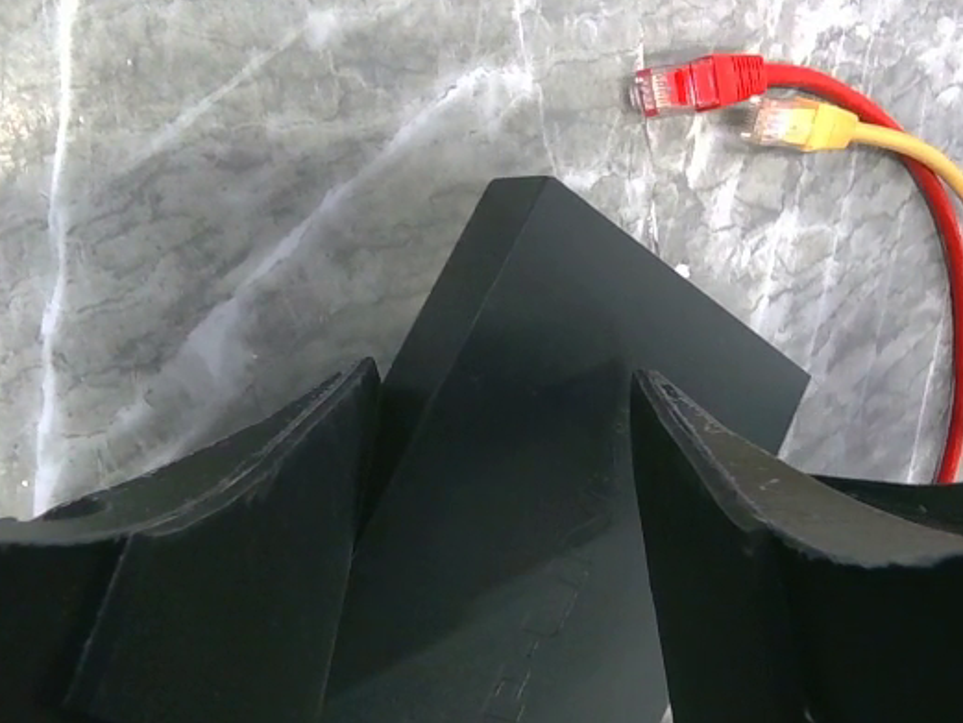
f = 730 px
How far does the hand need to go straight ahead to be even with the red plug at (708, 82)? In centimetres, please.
~8.1 centimetres
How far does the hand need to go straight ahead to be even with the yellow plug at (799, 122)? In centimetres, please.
~8.3 centimetres
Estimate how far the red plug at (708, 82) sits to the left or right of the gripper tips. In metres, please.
right by 0.051 metres
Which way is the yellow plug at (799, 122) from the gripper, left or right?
right
